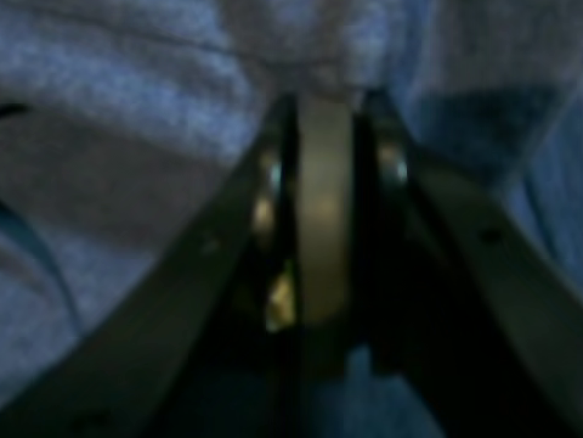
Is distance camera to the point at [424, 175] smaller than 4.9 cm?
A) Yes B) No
B
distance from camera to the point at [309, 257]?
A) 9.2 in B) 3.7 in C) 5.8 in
B
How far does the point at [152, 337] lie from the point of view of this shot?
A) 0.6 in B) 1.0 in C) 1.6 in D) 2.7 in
D
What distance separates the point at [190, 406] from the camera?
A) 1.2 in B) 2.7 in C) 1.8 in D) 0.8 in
B
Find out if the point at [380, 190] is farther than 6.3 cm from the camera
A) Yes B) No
A
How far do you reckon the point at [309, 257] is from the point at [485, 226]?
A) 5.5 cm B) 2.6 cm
B
